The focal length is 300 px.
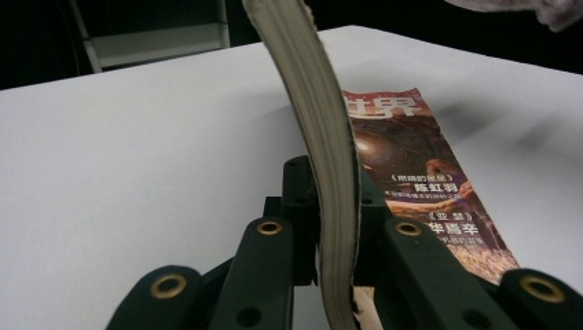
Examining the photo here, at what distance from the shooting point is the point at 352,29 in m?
0.57

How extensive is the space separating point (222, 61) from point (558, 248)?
38.9cm

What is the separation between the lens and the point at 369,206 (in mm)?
77

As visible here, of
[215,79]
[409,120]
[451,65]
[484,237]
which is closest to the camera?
[484,237]

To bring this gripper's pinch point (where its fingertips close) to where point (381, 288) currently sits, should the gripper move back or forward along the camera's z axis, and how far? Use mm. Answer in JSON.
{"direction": "back", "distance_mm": 38}

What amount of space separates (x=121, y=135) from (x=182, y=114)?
0.06 metres

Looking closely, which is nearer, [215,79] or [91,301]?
[91,301]

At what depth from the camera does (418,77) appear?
1.226 feet

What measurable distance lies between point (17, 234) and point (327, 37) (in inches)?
19.20

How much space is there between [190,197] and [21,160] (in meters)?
0.14

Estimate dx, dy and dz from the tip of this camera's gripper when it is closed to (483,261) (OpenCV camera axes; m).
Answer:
(0.086, 0.041, 0.034)

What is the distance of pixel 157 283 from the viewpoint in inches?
2.26

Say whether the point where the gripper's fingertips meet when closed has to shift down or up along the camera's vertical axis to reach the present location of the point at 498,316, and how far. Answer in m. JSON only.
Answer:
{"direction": "down", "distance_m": 0.016}

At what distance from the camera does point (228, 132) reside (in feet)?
0.83

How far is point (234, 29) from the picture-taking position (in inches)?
71.20

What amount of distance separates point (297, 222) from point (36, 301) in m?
0.14

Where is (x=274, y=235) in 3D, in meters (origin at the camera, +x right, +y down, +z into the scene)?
(-0.004, 0.016, 0.070)

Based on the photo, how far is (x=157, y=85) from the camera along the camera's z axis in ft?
1.08

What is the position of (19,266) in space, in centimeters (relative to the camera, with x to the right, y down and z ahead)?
(-13.5, 5.0, 14.7)

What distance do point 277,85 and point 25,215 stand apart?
24.8 centimetres

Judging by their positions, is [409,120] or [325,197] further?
[409,120]

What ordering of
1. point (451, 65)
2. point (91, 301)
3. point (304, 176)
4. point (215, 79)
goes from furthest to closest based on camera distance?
1. point (451, 65)
2. point (215, 79)
3. point (91, 301)
4. point (304, 176)

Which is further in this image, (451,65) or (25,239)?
(451,65)

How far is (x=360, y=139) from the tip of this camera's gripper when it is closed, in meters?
0.13

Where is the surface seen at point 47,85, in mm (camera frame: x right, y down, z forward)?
(-265, -86, 320)

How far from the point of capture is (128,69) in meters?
0.37

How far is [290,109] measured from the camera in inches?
11.52
